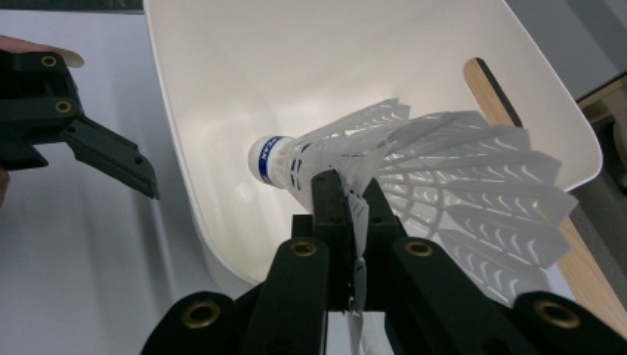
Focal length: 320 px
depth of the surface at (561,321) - 53 millimeters
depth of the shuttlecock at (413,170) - 151 millimeters
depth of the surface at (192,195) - 118 millimeters
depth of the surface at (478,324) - 49 millimeters
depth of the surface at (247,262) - 254 millimeters
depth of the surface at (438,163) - 143 millimeters
